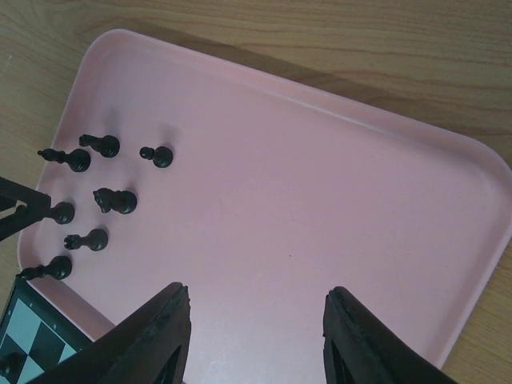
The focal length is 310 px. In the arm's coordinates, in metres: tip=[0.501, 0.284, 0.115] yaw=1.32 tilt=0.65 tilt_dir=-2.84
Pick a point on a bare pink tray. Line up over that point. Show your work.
Bare pink tray: at (321, 200)
Spot straight below the gripper: (320, 263)
Gap right in the image: about 0.000 m
Gap up in the image: about 0.037 m
Image right, in the arm's axes = (cos(yaw), sin(yaw)) = (cos(1.32), sin(1.32)) = (0.248, 0.969)
Image up, in the arm's axes = (-sin(yaw), cos(yaw)) = (-0.969, 0.248)
Move = gap right * image right + gap up * image up = 0.000 * (0.248, 0.969) + 0.037 * (-0.969, 0.248) = (-0.036, 0.009) m
New position = tip + move = (0.501, 0.284) + (-0.036, 0.009) = (0.465, 0.293) m
Distance to move = sqrt((-0.036)^2 + 0.009^2) = 0.037 m
Lined up already (within 0.02 m)? 0.037 >= 0.02, so no
